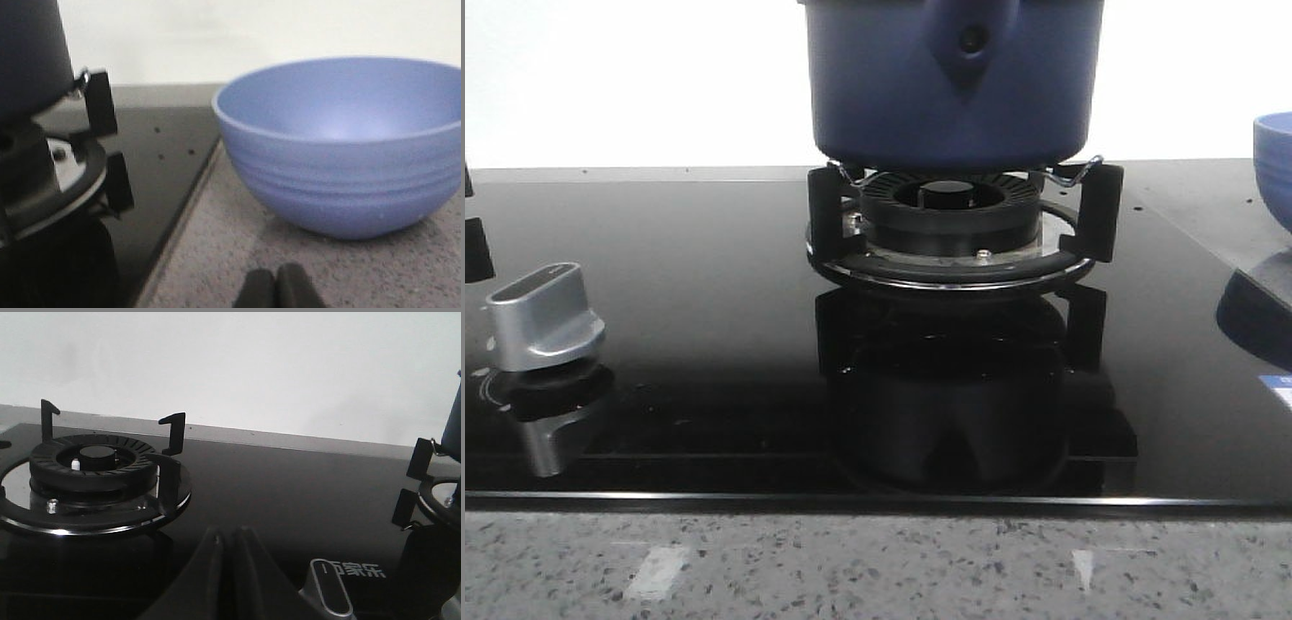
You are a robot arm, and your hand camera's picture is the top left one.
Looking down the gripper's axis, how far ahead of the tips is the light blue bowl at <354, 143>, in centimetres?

10.5

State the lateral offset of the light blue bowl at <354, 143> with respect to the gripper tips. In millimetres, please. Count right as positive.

32

